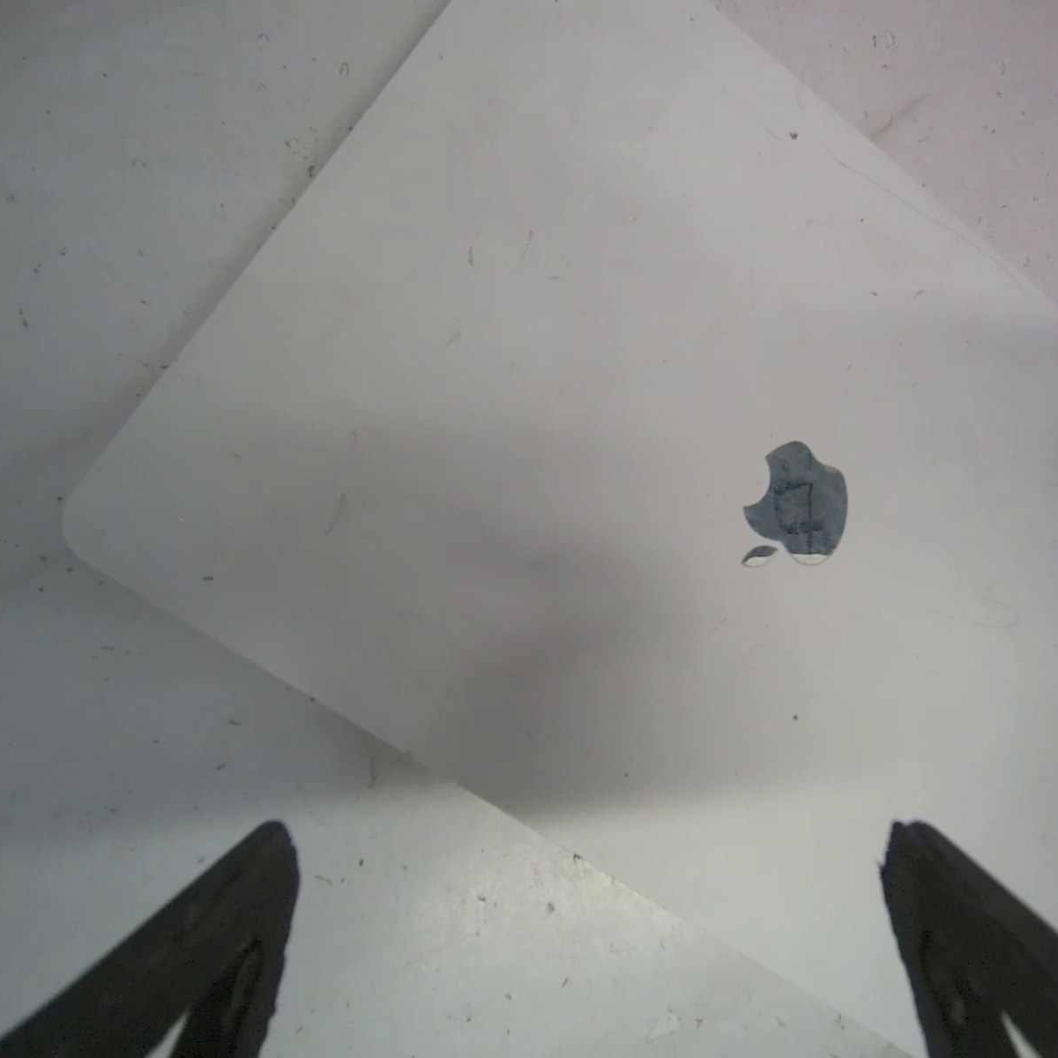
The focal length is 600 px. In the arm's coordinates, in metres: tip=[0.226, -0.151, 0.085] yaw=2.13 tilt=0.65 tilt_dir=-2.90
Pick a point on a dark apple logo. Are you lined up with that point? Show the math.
Dark apple logo: at (800, 504)
Going straight down, the gripper lands at: (550, 770)
Offset right in the picture ≈ 0.070 m
Offset up in the picture ≈ 0.065 m
Picture right, in the arm's axes = (cos(yaw), sin(yaw)) = (cos(2.13), sin(2.13)) = (-0.531, 0.848)
Picture up, in the arm's axes = (-sin(yaw), cos(yaw)) = (-0.848, -0.531)
Move = offset right × picture right + offset up × picture up = 0.070 × (-0.531, 0.848) + 0.065 × (-0.848, -0.531) = (-0.092, 0.025) m
New position = tip + move = (0.226, -0.151) + (-0.092, 0.025) = (0.134, -0.126) m
Length of the move = √((-0.092)² + 0.025²) = 0.095 m
Lined up (within 0.02 m)? 0.095 ≥ 0.02, so no
